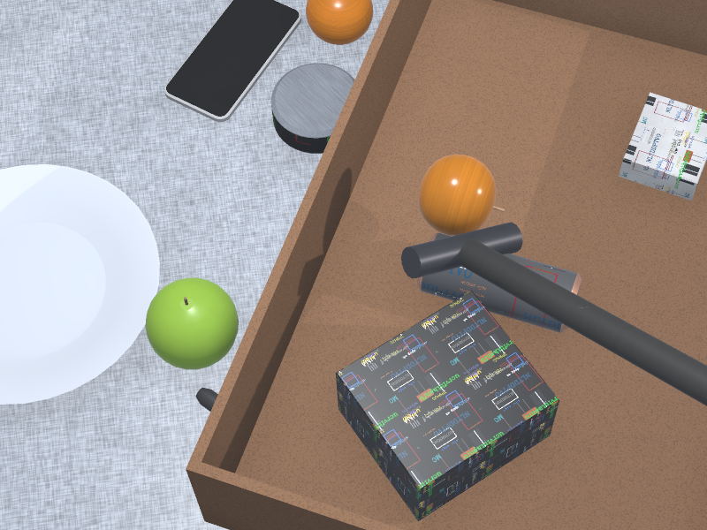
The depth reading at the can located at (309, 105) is 1.28 metres.
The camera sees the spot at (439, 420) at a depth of 1.08 metres.
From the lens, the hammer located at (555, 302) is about 1.06 metres away.
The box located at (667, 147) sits 1.25 metres from the camera.
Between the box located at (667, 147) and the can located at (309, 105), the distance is 0.33 metres.
